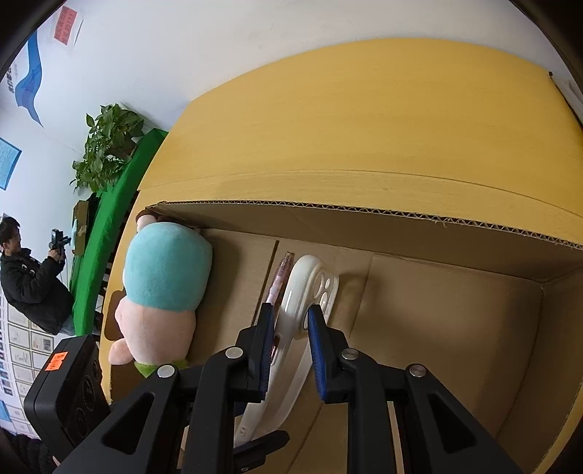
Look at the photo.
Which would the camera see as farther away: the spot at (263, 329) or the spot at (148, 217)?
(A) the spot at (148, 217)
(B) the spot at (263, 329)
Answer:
A
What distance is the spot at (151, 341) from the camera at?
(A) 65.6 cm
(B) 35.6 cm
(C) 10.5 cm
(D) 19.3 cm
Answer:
D
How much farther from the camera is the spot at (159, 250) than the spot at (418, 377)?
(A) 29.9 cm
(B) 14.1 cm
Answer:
B
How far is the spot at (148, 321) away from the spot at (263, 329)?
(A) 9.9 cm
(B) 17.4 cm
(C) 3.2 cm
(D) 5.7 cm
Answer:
B
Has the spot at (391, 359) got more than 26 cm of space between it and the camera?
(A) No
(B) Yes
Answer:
A
